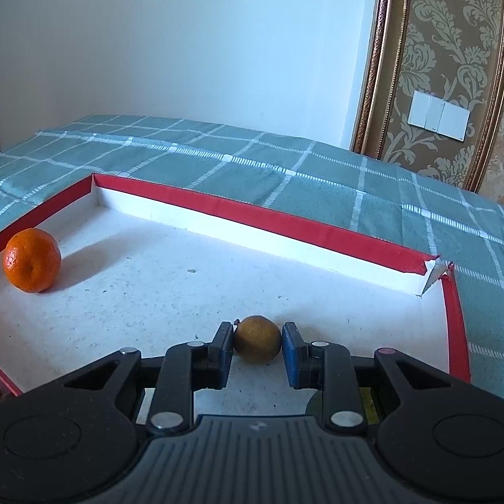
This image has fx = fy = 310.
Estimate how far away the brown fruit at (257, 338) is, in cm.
14.2
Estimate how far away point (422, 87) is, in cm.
57.5
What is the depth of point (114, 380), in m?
0.068
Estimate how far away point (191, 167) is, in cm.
37.3
